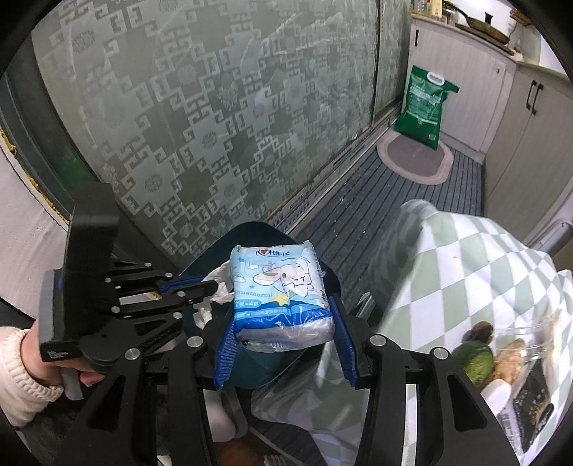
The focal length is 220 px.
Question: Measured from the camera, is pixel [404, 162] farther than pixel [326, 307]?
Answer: yes

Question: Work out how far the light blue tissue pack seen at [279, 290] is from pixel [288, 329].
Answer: 0.9 in

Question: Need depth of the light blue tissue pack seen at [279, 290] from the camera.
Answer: 4.4 in

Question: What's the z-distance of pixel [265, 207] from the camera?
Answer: 20.9 in

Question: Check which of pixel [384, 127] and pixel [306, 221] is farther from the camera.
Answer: pixel [384, 127]

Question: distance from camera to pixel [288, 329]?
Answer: 3.8 in

